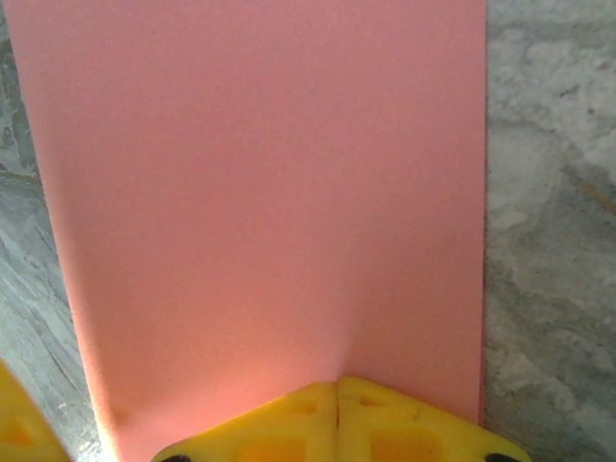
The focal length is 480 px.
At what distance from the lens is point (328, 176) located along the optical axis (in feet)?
0.263

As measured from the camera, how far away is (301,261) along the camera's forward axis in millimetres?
89

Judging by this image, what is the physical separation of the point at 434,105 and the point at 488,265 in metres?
0.024

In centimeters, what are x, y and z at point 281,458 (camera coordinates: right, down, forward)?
(-0.4, 3.5, 7.3)

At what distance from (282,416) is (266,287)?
2.8 centimetres

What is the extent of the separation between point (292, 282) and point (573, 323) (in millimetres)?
49

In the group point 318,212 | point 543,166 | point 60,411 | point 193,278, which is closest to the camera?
point 543,166

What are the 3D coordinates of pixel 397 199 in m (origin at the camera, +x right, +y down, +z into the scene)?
(0.014, -0.005, 0.074)

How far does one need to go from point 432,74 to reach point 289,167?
0.030m

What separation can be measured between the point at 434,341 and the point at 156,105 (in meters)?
0.074

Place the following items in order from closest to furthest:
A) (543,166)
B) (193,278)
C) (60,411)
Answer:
(543,166) < (193,278) < (60,411)

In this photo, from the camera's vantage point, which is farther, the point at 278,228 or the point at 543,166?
the point at 278,228

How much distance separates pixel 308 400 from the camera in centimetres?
8.2

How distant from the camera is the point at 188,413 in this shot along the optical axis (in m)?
0.128

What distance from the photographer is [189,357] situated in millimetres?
118

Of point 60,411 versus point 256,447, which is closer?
point 256,447

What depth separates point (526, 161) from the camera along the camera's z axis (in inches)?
2.39

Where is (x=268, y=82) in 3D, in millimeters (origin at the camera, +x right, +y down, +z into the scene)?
(-7, -26, 83)

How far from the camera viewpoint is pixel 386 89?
0.070 metres

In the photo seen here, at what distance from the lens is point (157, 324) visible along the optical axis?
120mm

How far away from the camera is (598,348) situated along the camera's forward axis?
0.201 feet

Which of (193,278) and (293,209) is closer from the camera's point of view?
(293,209)
